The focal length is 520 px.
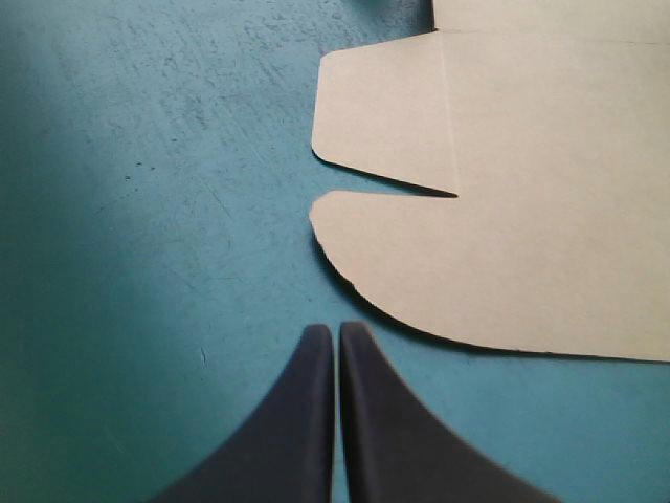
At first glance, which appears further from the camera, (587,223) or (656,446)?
(587,223)

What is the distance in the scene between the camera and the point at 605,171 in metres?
0.355

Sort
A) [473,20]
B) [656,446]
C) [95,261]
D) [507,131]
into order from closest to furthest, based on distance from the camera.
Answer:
[656,446], [95,261], [507,131], [473,20]

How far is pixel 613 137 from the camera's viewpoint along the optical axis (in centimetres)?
37.4

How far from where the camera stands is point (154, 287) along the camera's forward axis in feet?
0.971

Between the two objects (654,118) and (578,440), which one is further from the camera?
(654,118)

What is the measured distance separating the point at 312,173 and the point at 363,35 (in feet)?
0.547

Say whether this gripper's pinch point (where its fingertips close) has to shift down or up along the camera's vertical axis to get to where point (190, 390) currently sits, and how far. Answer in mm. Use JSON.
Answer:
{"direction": "down", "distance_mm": 51}

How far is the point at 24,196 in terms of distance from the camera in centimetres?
33.5

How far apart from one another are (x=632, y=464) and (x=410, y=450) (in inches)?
9.13

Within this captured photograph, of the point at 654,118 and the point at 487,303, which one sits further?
the point at 654,118

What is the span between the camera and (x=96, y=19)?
456 millimetres

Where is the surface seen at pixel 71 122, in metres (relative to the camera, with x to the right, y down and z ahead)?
(-0.187, -0.075, 0.377)

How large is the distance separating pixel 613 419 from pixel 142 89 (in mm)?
375

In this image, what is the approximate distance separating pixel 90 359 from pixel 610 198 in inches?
12.84

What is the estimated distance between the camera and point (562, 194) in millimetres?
342

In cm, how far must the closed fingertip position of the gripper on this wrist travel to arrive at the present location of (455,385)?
16.5

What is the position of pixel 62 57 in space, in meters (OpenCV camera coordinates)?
(-0.217, -0.136, 0.423)

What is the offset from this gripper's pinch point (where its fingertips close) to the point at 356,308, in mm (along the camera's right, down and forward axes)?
(12, 15, 169)

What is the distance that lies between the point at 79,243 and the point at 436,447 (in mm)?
296

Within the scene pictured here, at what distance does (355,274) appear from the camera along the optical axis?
0.303 m

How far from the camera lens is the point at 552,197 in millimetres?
341

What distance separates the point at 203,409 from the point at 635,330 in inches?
9.14

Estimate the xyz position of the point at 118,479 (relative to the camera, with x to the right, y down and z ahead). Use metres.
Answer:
(-0.096, 0.115, 0.237)

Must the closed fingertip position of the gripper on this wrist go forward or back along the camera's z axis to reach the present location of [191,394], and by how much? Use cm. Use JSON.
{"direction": "forward", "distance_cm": 14.0}

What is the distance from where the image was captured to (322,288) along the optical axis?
11.69 inches

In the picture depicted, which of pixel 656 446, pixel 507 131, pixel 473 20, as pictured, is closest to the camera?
pixel 656 446
